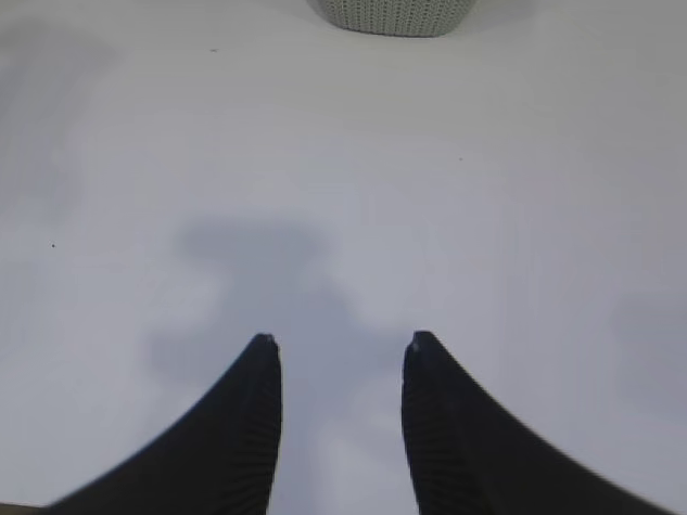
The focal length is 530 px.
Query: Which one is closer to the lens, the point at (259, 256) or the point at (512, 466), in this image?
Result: The point at (512, 466).
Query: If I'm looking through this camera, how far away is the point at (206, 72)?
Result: 428 mm or so.
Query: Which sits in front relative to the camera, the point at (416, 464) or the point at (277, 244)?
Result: The point at (416, 464) is closest.
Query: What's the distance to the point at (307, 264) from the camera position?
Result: The point at (307, 264) sits about 372 mm away.
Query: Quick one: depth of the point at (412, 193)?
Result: About 391 mm.
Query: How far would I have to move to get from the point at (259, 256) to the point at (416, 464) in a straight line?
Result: Straight line: 280 mm.
